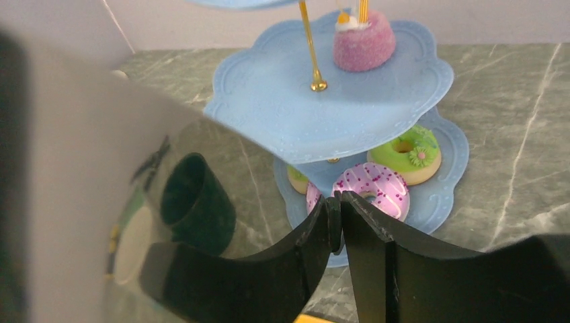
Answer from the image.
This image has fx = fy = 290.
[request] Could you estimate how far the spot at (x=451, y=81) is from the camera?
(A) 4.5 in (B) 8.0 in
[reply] B
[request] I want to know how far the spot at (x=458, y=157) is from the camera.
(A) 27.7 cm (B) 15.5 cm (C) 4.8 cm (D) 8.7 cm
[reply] A
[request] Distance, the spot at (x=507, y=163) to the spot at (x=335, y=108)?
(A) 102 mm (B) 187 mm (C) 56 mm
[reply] B
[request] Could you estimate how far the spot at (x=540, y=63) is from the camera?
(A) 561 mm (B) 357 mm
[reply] B
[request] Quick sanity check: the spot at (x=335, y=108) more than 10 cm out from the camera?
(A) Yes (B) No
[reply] A
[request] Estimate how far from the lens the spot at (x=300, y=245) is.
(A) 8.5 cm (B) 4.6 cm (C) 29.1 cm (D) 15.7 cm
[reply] A
